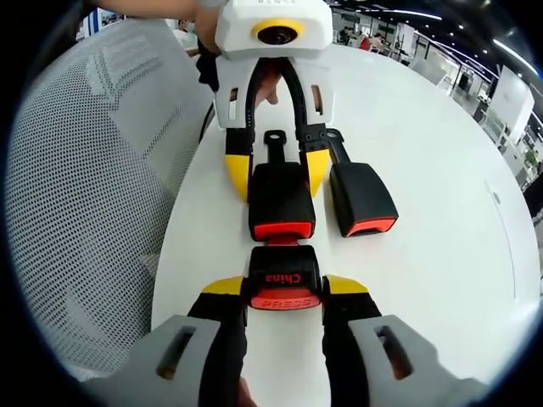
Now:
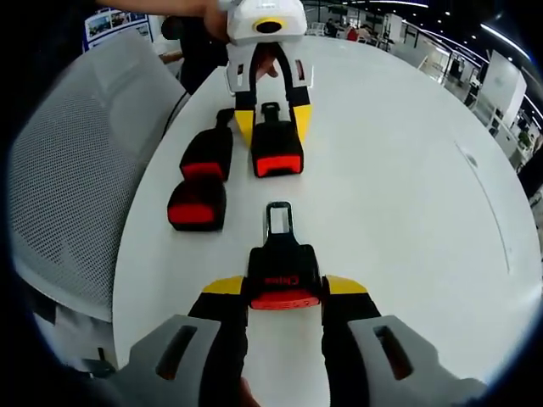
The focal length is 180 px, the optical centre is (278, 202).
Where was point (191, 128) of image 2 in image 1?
hidden
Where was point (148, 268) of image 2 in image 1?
hidden
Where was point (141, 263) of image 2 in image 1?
hidden
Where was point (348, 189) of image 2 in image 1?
[419, 243]
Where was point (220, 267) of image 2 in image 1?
[308, 341]
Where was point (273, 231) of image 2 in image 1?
hidden
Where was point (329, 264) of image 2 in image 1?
[407, 320]
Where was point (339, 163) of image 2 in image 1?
[410, 212]
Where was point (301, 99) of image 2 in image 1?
moved
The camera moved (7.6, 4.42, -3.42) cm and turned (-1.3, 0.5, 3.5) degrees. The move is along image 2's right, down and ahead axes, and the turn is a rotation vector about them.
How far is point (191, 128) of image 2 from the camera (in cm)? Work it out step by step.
Same point in image 1: hidden, so can't triangulate
Depth by eye ≈ 25.2 cm
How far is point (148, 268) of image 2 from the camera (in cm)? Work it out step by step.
Same point in image 1: hidden, so can't triangulate
Depth by eye ≈ 13.4 cm
